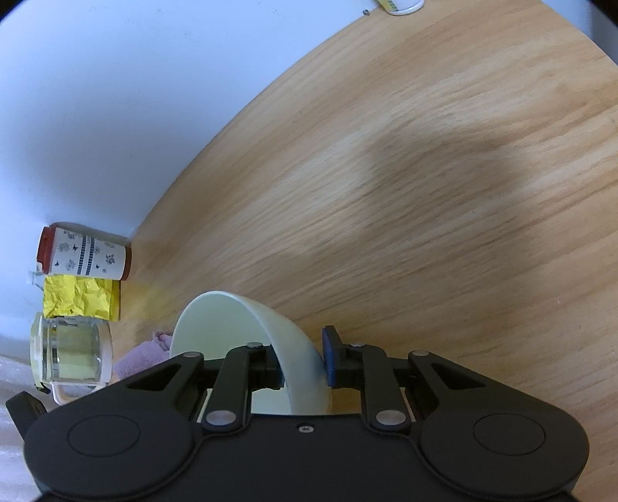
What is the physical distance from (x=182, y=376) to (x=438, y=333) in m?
0.112

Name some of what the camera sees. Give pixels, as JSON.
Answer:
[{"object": "bowl", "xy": [247, 340]}]

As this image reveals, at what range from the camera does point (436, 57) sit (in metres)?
0.138

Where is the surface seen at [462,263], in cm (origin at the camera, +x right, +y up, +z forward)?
(7.2, 0.2, 12.3)

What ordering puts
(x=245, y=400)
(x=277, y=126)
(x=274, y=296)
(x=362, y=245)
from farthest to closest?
(x=277, y=126), (x=274, y=296), (x=362, y=245), (x=245, y=400)

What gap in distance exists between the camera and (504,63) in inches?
4.21

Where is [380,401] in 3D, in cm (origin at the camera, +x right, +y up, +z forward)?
(1.6, -3.2, 6.2)

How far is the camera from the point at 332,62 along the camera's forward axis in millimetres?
198

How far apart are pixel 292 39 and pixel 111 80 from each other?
0.187m

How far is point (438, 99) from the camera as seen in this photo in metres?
0.137

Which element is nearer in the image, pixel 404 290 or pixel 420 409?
pixel 420 409

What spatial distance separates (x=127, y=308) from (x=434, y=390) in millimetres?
514

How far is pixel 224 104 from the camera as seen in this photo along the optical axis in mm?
267

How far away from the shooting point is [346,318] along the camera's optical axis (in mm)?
161

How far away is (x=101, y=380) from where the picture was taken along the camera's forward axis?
0.475 m

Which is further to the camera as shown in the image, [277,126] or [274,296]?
[277,126]

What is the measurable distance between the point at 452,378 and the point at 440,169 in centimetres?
10.8

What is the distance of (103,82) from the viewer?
18.6 centimetres
